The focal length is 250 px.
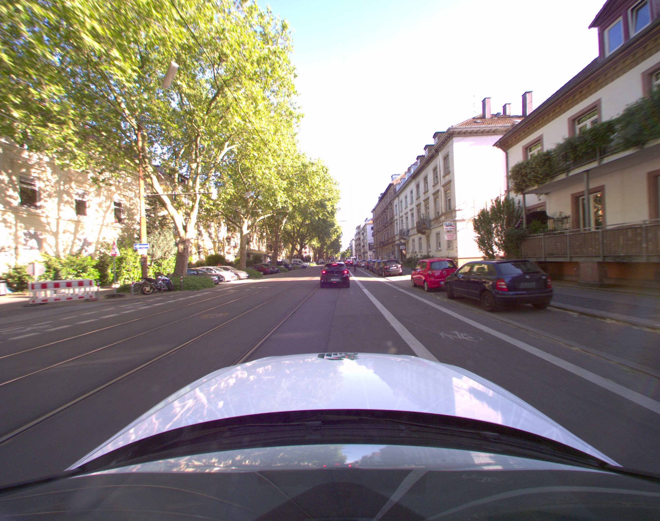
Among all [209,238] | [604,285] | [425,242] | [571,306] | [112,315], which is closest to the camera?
[571,306]

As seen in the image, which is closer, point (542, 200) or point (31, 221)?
point (542, 200)

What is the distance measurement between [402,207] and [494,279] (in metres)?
34.7

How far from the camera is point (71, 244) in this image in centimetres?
2007

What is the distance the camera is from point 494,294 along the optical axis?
674 cm

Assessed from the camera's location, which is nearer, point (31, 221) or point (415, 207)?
point (31, 221)

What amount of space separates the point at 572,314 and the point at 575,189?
7910 millimetres

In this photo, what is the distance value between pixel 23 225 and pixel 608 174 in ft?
107

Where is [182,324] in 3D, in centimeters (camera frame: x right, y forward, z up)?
(-395, 639, -167)

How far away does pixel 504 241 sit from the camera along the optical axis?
1379 cm

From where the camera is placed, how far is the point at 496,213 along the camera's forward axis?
13968mm

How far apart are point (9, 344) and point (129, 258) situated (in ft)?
61.8

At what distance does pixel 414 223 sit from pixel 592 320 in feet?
97.3

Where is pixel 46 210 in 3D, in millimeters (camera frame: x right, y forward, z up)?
(-21519, 18480, 3582)

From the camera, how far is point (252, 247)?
61.5 meters

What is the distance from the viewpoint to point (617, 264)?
30.4 feet

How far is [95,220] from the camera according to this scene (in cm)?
2214

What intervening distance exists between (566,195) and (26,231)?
32739 mm

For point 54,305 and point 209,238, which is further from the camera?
point 209,238

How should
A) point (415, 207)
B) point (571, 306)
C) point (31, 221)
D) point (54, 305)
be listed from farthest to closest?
point (415, 207)
point (31, 221)
point (54, 305)
point (571, 306)

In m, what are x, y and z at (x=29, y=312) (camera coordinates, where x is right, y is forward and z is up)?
(-11.78, 9.55, -2.05)

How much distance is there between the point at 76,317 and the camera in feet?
26.8

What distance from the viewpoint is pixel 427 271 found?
11.4 metres
